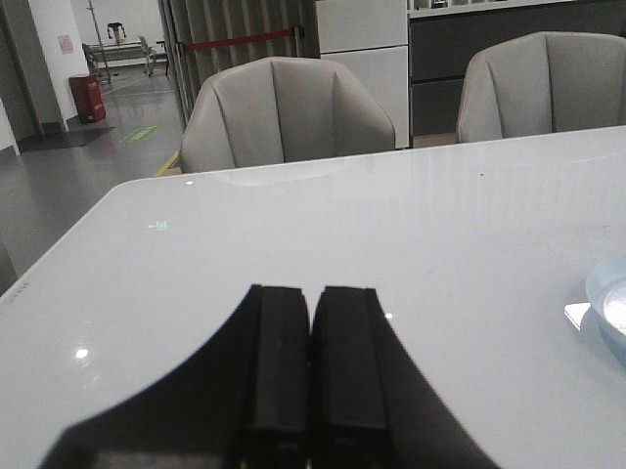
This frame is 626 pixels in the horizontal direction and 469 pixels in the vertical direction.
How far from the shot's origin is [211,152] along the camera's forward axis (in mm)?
1085

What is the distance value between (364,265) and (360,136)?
0.64 meters

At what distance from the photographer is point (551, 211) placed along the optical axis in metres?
0.60

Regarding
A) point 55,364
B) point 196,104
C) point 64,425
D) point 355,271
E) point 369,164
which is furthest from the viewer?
point 196,104

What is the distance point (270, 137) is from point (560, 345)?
903 mm

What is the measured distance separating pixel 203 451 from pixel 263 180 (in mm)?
775

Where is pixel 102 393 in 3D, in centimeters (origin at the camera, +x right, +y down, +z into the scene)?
(-16.4, 14.0, 37.5)

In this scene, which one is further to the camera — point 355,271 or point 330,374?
point 355,271

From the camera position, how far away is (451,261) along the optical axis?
50.8 cm

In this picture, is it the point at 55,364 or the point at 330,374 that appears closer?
the point at 330,374

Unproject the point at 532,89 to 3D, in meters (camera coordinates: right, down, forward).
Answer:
(0.483, -0.273, 1.068)

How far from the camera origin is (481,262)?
0.50m

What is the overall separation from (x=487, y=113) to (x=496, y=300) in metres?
0.69

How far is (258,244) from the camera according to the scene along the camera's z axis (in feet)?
1.95

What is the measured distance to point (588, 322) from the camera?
0.39 m

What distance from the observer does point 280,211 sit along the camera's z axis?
2.261ft

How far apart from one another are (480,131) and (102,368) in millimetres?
858

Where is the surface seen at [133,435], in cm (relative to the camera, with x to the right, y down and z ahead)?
(-2.3, 2.9, 6.3)

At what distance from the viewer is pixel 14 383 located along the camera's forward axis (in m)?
0.40

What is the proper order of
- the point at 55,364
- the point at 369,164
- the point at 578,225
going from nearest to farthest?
1. the point at 55,364
2. the point at 578,225
3. the point at 369,164

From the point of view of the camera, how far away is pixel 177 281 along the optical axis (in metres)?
0.53

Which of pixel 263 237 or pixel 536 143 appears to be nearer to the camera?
pixel 263 237

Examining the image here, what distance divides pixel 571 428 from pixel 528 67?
37.17 inches
